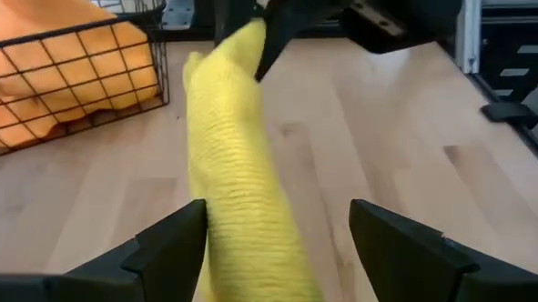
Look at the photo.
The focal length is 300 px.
Question: The cloth at column 264, row 289: how do the jaws need to move on all three axes to get there?
Answer: 6 millimetres to the left, 9 millimetres down, 27 millimetres back

Question: Would a move to the left bring the gripper in line with the orange microfiber towel at column 25, row 17?
Answer: Yes

Question: The orange microfiber towel at column 25, row 17: how far in front of the fingers, along the direction the hand points?
Answer: Around 212 millimetres

